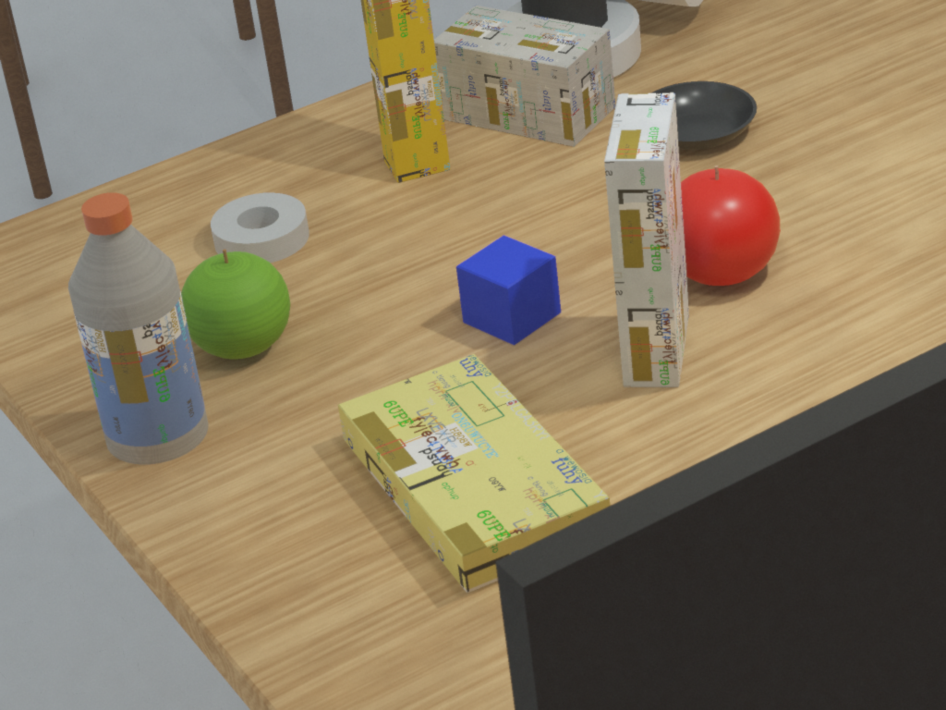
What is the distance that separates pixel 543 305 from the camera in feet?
5.259

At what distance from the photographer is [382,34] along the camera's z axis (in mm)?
1722

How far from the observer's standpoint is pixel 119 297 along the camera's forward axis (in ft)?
4.777

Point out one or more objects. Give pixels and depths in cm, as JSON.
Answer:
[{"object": "box", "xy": [648, 238], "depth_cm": 147.1}, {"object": "bowl", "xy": [709, 113], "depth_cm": 182.3}]

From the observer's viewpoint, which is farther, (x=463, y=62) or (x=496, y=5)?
(x=496, y=5)

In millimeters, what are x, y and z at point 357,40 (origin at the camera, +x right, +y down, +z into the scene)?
(-190, -515, 3794)

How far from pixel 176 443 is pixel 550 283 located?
11.06 inches

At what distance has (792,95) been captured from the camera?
72.49 inches

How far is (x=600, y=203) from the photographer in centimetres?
173.7

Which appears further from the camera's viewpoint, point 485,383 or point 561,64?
point 561,64

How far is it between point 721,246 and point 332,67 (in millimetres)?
2215

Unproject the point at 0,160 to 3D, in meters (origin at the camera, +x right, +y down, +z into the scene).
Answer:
(-0.732, -0.301, 3.586)

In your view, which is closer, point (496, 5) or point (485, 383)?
point (485, 383)

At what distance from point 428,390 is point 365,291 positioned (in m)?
0.181

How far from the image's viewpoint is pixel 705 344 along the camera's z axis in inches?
61.91

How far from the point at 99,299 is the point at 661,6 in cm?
71.7

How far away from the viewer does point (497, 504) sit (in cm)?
140.6

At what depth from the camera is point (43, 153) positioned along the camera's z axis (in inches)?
141.27
